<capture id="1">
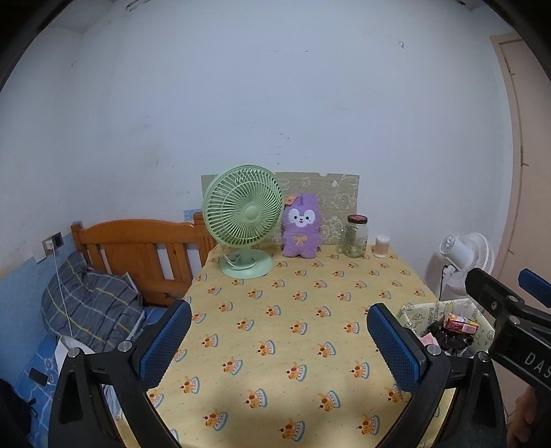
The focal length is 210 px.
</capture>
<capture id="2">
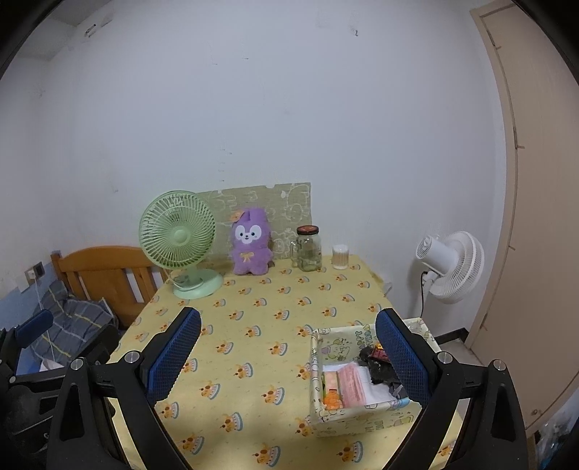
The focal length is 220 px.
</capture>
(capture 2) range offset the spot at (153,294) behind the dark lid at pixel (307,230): 15.9 centimetres.
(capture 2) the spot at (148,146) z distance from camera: 66.9 centimetres.
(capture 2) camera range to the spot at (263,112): 65.7 centimetres.
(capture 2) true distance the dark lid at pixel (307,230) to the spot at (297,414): 53.1 centimetres.
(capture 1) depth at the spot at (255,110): 65.1 centimetres.
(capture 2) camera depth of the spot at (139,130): 64.0 centimetres.
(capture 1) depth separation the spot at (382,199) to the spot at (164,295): 16.3 centimetres.
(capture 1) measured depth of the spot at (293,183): 75.3 centimetres.
